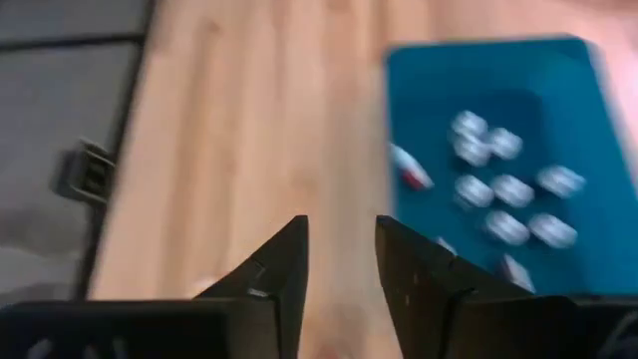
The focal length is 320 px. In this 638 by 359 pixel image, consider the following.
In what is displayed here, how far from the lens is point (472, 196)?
280 mm

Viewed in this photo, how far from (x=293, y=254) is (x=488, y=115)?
0.337 m

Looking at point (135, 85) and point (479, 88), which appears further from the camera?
point (135, 85)

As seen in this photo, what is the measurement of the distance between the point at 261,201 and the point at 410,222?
0.151 meters

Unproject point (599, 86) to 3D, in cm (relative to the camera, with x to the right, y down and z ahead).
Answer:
(24.7, -8.1, 28.0)

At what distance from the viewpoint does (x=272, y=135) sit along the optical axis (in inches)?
14.32

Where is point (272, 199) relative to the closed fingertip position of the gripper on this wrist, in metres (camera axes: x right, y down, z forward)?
(-0.056, 0.003, 0.228)

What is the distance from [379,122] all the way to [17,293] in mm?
423

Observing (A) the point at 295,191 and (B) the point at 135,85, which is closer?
(A) the point at 295,191

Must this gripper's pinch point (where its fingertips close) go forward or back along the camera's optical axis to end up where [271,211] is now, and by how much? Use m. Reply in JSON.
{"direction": "forward", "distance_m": 0.224}

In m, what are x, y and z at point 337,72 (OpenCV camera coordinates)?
(0.025, -0.126, 0.384)

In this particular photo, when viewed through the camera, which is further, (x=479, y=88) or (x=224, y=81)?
(x=224, y=81)

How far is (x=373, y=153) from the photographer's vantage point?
34.3cm

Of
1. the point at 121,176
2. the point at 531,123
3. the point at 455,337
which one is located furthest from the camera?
the point at 121,176

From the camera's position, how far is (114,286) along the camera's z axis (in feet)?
1.063

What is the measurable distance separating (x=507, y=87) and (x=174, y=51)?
40.6cm

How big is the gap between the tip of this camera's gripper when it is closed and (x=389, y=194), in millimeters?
226

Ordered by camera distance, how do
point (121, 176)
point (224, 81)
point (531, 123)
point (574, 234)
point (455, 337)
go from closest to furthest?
point (455, 337)
point (574, 234)
point (531, 123)
point (121, 176)
point (224, 81)

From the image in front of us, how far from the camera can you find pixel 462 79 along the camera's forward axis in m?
0.346

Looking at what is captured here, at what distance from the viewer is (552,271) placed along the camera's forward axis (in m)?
0.284

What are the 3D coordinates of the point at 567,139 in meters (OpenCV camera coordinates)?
(0.247, -0.039, 0.315)

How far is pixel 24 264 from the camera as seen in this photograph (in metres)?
0.344

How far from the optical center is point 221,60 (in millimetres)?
409

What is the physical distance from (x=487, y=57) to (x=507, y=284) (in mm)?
317

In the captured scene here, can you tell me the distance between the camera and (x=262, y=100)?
1.252 ft

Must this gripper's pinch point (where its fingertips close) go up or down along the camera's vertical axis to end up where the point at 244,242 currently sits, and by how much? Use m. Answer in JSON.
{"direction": "down", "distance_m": 0.046}

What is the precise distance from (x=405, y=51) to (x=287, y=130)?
14.6cm
